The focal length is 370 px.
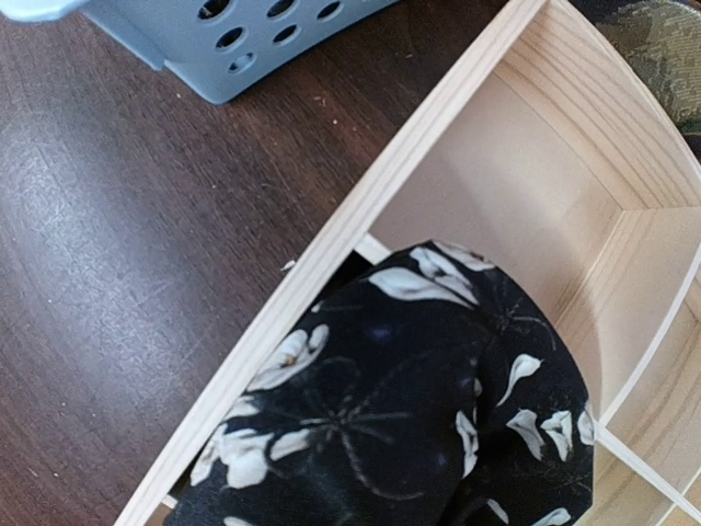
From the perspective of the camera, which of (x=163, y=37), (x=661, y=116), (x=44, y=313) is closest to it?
(x=163, y=37)

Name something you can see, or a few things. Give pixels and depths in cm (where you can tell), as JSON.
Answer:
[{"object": "wooden tray", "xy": [330, 242], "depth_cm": 7.2}, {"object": "rolled black tie", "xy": [416, 396]}]

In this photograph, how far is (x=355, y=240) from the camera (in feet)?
0.235

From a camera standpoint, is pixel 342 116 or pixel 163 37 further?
pixel 342 116

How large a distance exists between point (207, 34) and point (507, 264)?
0.385 ft

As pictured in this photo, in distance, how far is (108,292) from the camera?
0.115m

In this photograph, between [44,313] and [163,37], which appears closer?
[163,37]

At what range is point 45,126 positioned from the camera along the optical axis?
0.350 feet

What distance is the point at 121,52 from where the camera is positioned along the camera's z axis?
0.107 meters

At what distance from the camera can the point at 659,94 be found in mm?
122

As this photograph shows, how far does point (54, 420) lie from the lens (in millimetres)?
117

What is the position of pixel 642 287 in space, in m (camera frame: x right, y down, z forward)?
(0.100, 0.009, 0.103)

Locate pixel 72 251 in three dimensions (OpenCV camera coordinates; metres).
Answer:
(-0.106, -0.003, 0.113)

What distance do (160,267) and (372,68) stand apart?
0.327 feet

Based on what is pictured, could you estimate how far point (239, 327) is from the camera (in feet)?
0.393

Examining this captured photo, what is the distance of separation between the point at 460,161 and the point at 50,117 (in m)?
0.160

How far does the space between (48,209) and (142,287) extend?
0.054 m

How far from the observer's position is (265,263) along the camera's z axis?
11.9 centimetres
